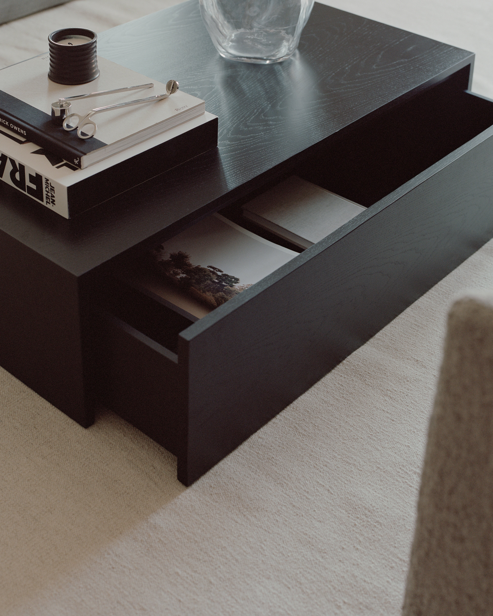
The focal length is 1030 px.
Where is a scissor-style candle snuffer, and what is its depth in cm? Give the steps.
Pixel: (87, 121)
Opposite edges: (53, 121), (177, 85)
Apparent span = sqrt((177 - 53)^2 + (121 - 85)^2) = 129 px
Real span ≈ 20.0 cm
Distance = focal length * real span / apparent span = 1030 * 20.0 / 129 = 159.7 cm
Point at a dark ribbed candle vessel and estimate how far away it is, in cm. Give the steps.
Pixel: (73, 56)
Opposite edges: (73, 28), (73, 85)
Apparent span = 85 - 28 = 57 px
Real span ≈ 9.5 cm
Distance = focal length * real span / apparent span = 1030 * 9.5 / 57 = 171.7 cm
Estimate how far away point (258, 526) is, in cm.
156.3
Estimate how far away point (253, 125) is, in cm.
184.5
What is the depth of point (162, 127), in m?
1.67
